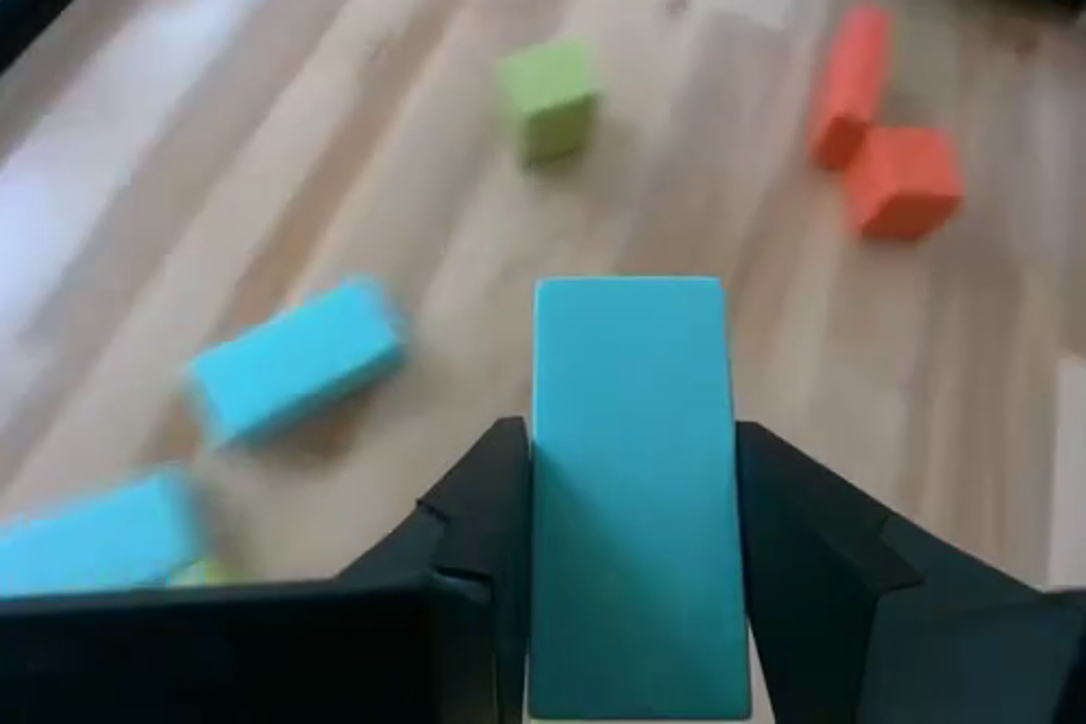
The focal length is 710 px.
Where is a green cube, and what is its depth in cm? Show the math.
Pixel: (547, 101)
Opposite edges: (539, 47), (567, 156)
Apparent size = sqrt((567 - 539)^2 + (156 - 47)^2) = 113 px
True size ≈ 4.1 cm
Depth = focal length * true size / apparent size = 710 * 4.1 / 113 = 25.8 cm
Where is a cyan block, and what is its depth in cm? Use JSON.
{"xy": [630, 483], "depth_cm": 9.3}
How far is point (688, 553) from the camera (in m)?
0.090
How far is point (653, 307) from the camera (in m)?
0.102
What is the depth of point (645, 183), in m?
0.275
